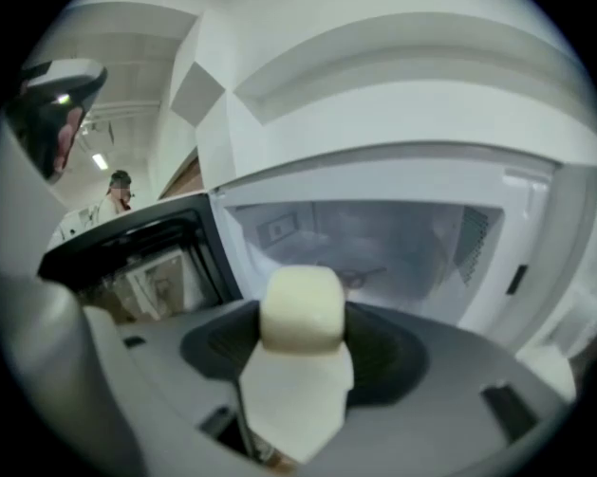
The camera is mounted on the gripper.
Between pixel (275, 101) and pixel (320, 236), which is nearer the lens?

It's pixel (320, 236).

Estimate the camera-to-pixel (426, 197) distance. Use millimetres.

Roughly 63 millimetres.

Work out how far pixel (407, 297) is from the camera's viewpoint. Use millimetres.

Maybe 212 millimetres.

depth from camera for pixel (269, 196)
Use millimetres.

Estimated at 136 millimetres.

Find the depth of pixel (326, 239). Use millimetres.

I'd say 430 millimetres.

